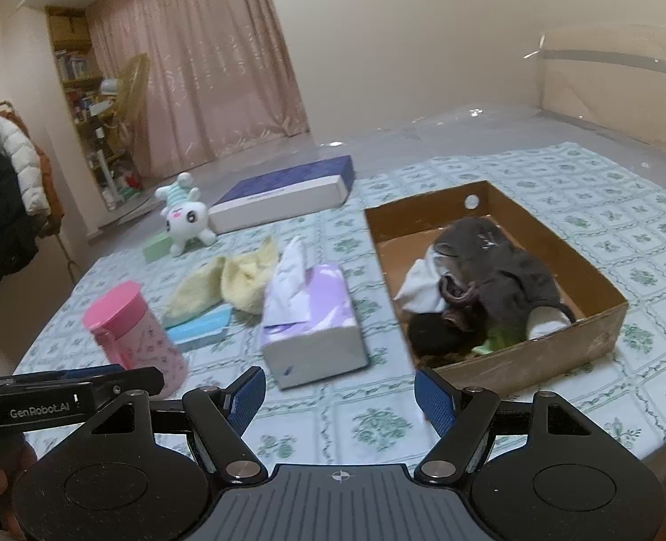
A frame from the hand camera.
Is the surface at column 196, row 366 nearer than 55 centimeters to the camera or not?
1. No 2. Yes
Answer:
2. Yes
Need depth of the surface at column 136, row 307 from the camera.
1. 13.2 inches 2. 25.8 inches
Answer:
1. 13.2 inches
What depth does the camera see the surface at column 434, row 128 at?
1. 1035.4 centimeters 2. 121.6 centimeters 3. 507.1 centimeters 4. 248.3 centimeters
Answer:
2. 121.6 centimeters
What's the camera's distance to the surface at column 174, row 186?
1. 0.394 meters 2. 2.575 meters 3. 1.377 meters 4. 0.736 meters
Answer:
4. 0.736 meters
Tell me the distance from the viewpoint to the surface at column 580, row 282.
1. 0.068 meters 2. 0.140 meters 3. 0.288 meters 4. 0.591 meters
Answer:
3. 0.288 meters
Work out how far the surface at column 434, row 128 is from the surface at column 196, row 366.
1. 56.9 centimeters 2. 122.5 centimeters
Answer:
2. 122.5 centimeters
